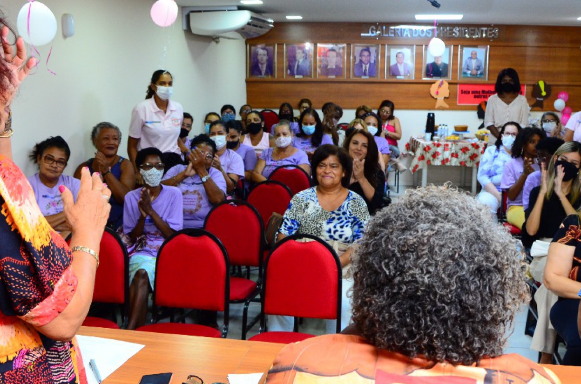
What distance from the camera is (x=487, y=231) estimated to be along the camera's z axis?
45.6 inches

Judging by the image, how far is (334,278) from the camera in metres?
3.03

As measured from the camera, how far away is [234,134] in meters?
7.15

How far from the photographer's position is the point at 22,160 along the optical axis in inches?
218

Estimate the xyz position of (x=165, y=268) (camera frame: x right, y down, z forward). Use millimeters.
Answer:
(-653, 399, 3308)

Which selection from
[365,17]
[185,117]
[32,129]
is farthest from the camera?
[365,17]

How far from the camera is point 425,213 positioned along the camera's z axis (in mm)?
1179

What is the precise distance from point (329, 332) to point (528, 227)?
73.1 inches

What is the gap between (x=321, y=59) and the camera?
1211cm

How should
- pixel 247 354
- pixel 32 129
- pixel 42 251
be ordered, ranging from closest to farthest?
pixel 42 251 → pixel 247 354 → pixel 32 129

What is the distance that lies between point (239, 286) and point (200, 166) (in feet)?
4.76

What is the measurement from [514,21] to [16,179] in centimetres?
1141

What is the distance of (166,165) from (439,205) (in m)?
4.88

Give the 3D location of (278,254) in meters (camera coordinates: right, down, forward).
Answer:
(-0.06, 0.30, 3.11)

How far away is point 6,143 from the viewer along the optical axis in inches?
54.4

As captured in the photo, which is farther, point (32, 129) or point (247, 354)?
point (32, 129)

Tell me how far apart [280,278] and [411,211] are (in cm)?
197

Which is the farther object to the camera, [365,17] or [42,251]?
[365,17]

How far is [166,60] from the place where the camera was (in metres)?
8.79

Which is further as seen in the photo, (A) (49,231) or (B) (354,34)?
(B) (354,34)

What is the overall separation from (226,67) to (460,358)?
10.5 meters

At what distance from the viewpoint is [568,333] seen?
10.3ft

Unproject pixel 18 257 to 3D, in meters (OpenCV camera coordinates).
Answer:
(-0.50, 0.12, 1.15)
